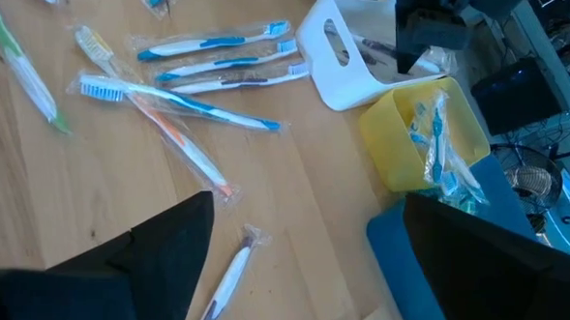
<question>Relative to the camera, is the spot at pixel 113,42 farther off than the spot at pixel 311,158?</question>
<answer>No.</answer>
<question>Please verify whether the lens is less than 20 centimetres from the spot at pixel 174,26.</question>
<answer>No.</answer>
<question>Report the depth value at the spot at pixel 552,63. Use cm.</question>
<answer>234.4 centimetres.</answer>
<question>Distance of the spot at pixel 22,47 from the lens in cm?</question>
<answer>23.4 centimetres.</answer>
